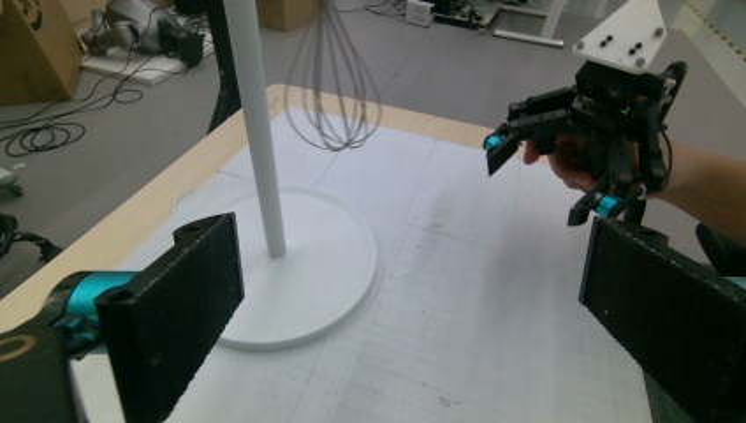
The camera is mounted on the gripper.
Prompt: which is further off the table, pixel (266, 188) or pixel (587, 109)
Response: Pixel (587, 109)

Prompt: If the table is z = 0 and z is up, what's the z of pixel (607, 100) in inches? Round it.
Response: 7 inches

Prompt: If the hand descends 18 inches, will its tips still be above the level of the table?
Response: No

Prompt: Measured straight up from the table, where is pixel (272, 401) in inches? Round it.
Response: 0 inches

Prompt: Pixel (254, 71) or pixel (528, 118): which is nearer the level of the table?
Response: Pixel (528, 118)

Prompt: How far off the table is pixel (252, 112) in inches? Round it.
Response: 7 inches

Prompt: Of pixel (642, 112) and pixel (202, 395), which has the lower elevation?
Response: Pixel (202, 395)

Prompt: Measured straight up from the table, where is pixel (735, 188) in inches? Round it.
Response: 5 inches

